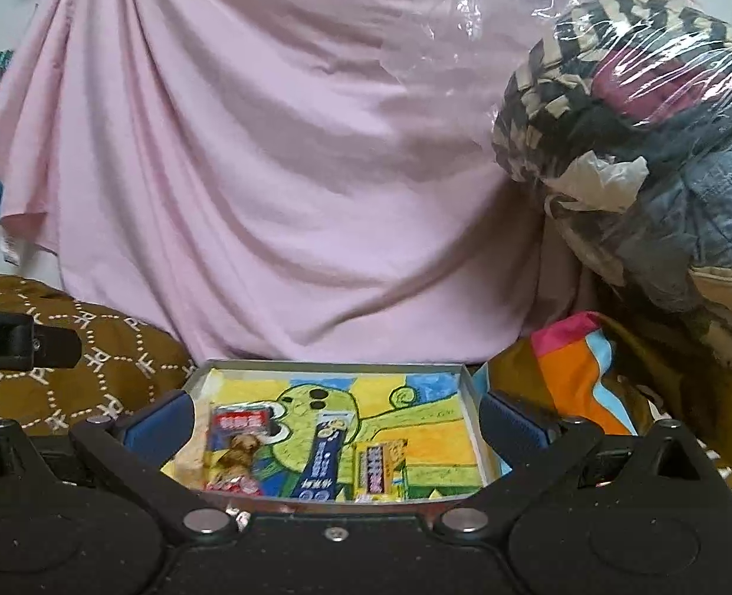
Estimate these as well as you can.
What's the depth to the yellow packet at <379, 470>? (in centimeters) From where the picture was taken, the yellow packet at <379, 470> is about 40.3 centimeters away.
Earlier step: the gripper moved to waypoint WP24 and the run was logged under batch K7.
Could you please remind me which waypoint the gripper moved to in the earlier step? The gripper moved to waypoint WP24.
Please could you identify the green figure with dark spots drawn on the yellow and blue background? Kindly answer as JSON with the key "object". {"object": "drawing of a green cartoon creature"}
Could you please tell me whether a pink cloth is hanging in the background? Yes, a pink cloth is hanging in the background.
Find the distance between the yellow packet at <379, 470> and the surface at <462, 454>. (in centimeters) The straight-line distance between the yellow packet at <379, 470> and the surface at <462, 454> is 9.4 centimeters.
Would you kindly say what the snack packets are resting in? The snack packets are resting in a shallow tray or box with a colourful drawing on its bottom.
